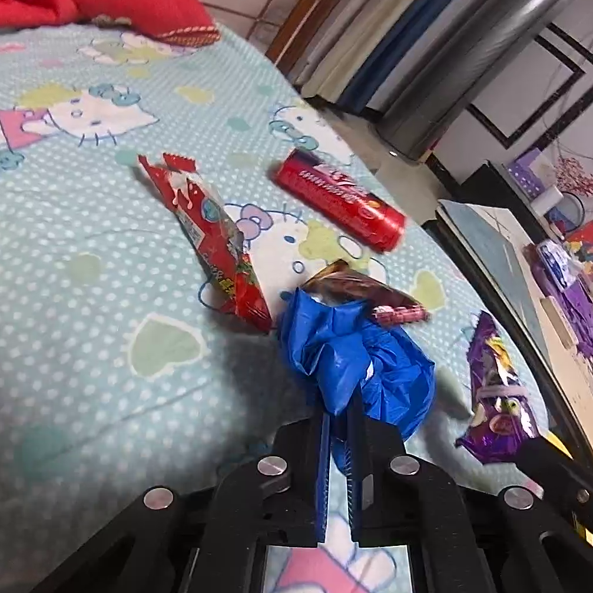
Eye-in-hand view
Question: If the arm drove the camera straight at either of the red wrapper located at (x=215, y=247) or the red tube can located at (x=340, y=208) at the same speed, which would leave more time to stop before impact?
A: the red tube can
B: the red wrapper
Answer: A: the red tube can

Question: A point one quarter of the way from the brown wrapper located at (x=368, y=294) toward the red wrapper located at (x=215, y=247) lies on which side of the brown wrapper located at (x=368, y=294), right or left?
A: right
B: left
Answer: B: left

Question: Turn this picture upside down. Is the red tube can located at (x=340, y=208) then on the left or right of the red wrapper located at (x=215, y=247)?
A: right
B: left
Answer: B: left

